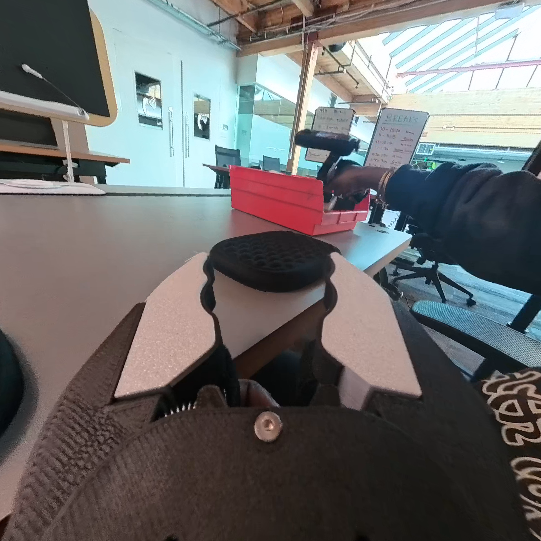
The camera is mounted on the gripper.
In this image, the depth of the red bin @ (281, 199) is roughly 0.472 m.
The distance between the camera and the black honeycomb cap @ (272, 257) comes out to 0.255 m.
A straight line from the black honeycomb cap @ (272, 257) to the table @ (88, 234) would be 0.246 m long.
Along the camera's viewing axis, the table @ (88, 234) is 0.296 m out.
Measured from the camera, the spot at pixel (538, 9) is 3.140 m away.
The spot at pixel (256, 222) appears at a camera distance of 0.495 m.
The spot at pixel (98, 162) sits 1.520 m from the camera.
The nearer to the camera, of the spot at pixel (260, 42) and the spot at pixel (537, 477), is the spot at pixel (537, 477).
